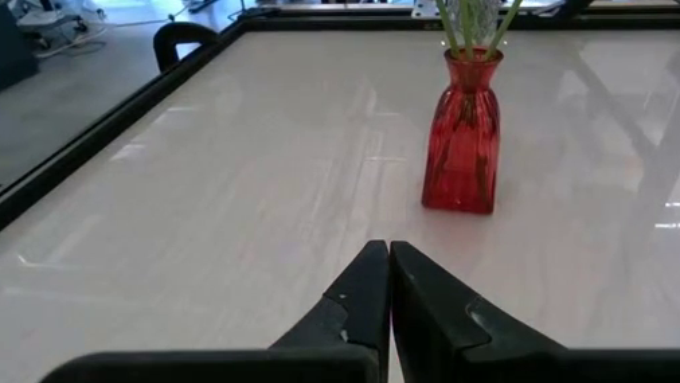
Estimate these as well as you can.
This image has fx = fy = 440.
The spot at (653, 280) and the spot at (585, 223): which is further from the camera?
The spot at (585, 223)
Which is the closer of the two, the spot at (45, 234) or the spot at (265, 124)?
The spot at (45, 234)
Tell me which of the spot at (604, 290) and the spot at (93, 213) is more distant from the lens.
The spot at (93, 213)
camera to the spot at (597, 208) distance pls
31.4 centimeters
